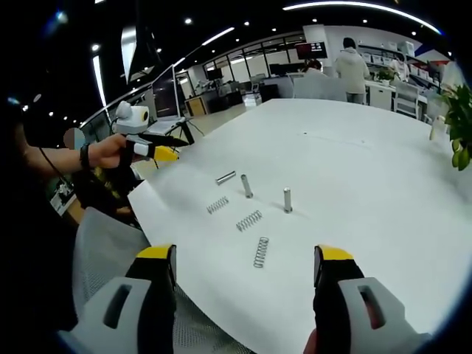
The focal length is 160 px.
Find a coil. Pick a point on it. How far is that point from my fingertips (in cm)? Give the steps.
Where the fingertips would meet: pixel (246, 252), depth: about 12.5 cm
Coil: pixel (222, 202), depth: about 36.0 cm
Forward = object depth - fingertip depth = 36.0 - 12.5 = 23.5 cm
Right of the fingertips: about -5.0 cm
Down from the fingertips: about -1.1 cm
Straight-line distance = sqrt(forward^2 + right^2 + down^2) = sqrt(23.5^2 + (-5.0)^2 + (-1.1)^2) = 24.1 cm
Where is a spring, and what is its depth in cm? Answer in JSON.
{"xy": [259, 258], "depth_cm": 23.3}
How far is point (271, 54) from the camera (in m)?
4.326
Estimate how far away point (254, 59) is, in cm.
463.4
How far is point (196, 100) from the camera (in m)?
4.628
